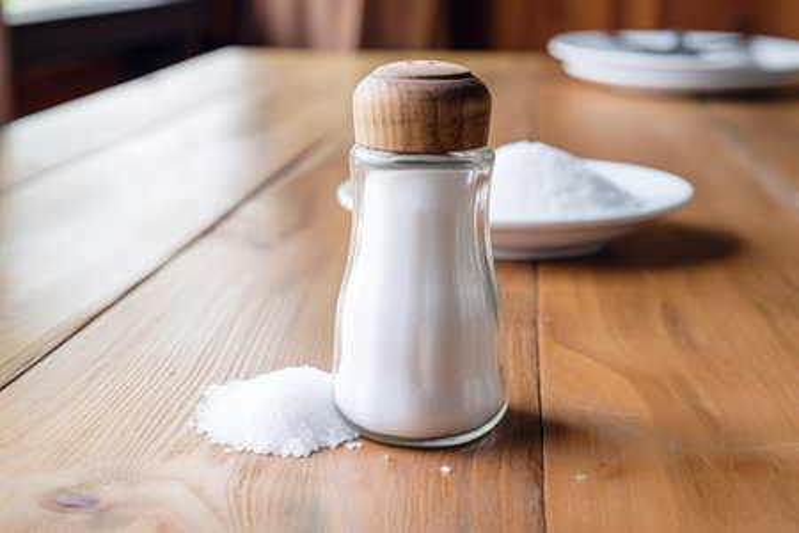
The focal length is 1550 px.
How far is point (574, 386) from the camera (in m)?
0.496
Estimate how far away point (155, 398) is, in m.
0.485
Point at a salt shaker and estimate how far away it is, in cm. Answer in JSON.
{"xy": [419, 263], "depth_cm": 44.4}
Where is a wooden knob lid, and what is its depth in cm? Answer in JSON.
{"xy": [421, 109], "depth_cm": 42.0}
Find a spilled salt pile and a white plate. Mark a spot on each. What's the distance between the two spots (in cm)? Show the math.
Spilled salt pile: pixel (274, 414), depth ≈ 45.6 cm
White plate: pixel (581, 231), depth ≈ 60.3 cm
Gap across the image ≈ 12.2 cm
Depth gap = 60.3 - 45.6 = 14.7 cm
Straight-line distance = √(gap across the image² + depth gap²) = √(12.2² + 14.7²) = 19.1 cm
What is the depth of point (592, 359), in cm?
51.9
